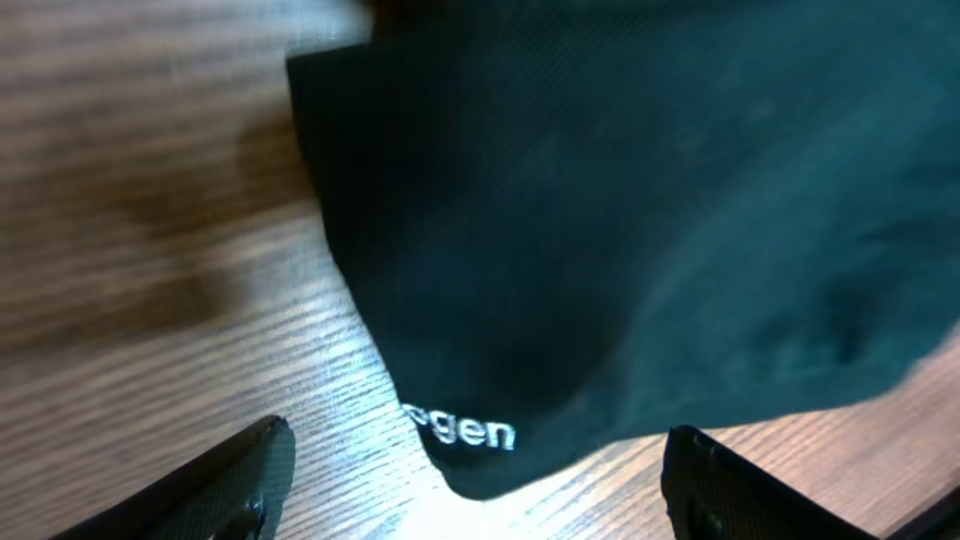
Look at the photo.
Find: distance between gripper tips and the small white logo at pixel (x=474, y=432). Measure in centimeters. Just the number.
1.4
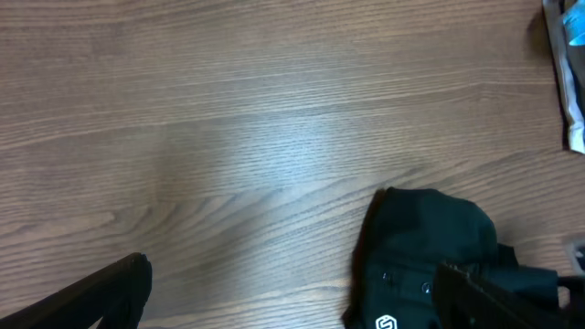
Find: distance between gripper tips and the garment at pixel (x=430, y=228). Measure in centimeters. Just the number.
28.8
